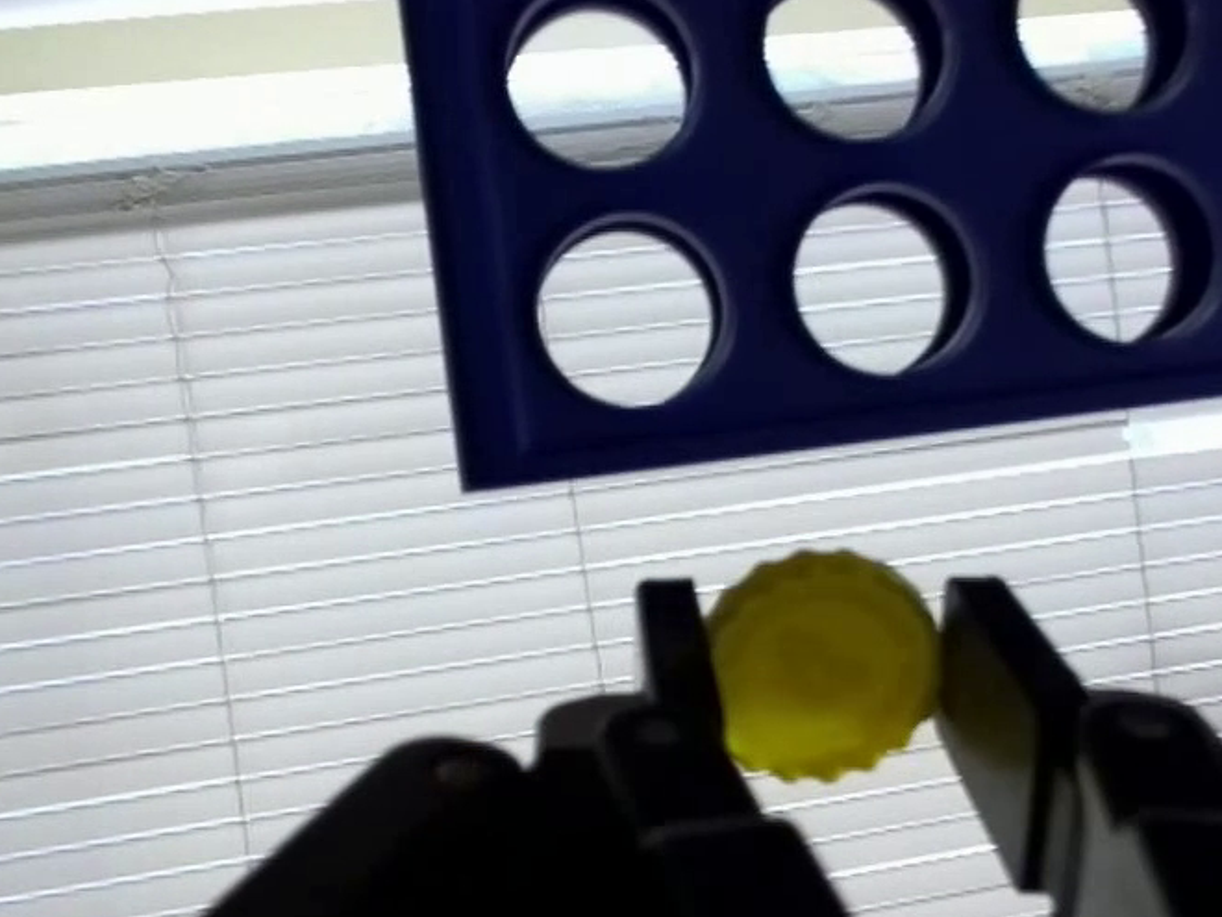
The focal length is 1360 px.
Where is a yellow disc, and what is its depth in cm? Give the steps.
Location: (819, 627)
Edges: (808, 553), (845, 772)
Span in the image = √((845 − 808)² + (772 − 553)²) = 222 px
True span ≈ 2.7 cm
Depth = focal length × true span ÷ span in the image = 1360 × 2.7 ÷ 222 = 16.5 cm
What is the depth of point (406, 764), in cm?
11.9
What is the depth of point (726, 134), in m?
0.182
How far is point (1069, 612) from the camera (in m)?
0.761
